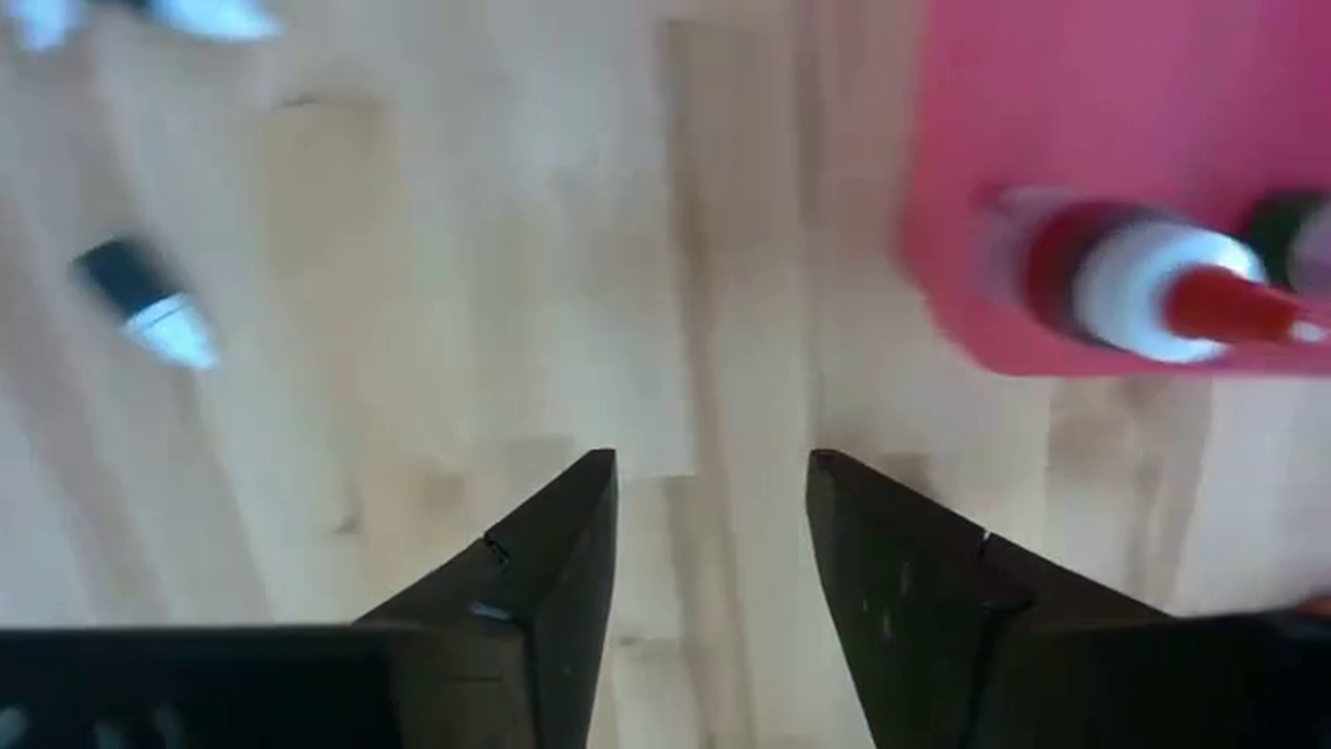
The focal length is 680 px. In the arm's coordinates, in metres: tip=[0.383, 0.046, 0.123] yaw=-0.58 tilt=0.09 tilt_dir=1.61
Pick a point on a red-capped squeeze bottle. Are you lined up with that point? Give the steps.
Red-capped squeeze bottle: pixel (1138, 281)
Where the gripper would land: (713, 322)
Gap right in the picture: about 0.088 m
Gap up in the picture: about 0.028 m
Picture right, in the arm's axes = (cos(yaw), sin(yaw)) = (cos(-0.58), sin(-0.58)) = (0.836, -0.548)
Picture up, in the arm's axes = (-sin(yaw), cos(yaw)) = (0.548, 0.836)
Move = gap right * picture right + gap up * picture up = 0.088 * (0.836, -0.548) + 0.028 * (0.548, 0.836) = (0.089, -0.025) m
Goal = tip + move = (0.383, 0.046) + (0.089, -0.025) = (0.472, 0.021) m
Length of the move = sqrt(0.089^2 + (-0.025)^2) = 0.092 m
Lined up (within 0.02 m)? 0.092 >= 0.02, so no
